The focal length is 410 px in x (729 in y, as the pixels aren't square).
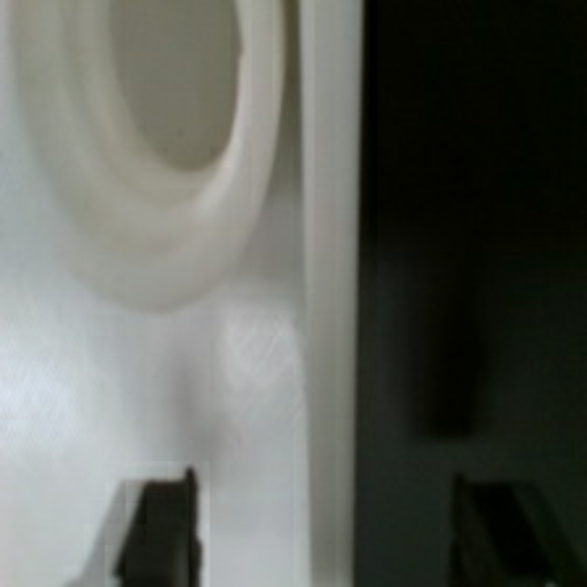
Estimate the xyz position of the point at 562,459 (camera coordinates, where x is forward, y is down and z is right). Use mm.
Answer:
(95, 22, 61)

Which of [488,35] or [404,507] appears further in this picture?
[404,507]

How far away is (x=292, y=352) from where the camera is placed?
3.51 inches

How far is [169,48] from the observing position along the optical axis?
7.4 cm

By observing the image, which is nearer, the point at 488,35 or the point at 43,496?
the point at 488,35

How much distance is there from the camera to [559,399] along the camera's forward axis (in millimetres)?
92

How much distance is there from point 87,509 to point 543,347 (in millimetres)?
105

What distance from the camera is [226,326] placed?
87 millimetres

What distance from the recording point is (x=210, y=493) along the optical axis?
0.097 metres

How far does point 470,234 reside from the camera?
83mm

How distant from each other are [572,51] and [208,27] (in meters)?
0.065

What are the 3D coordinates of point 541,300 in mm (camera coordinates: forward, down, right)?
(86, 1, 50)

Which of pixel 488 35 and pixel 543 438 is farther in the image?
pixel 543 438

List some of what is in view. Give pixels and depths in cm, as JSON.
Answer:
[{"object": "dark strip", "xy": [454, 386], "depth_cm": 9.1}]

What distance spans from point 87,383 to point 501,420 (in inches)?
3.60

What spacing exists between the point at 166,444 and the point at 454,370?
6.5 centimetres

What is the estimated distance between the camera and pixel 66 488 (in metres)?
0.097

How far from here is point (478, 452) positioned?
9.5cm
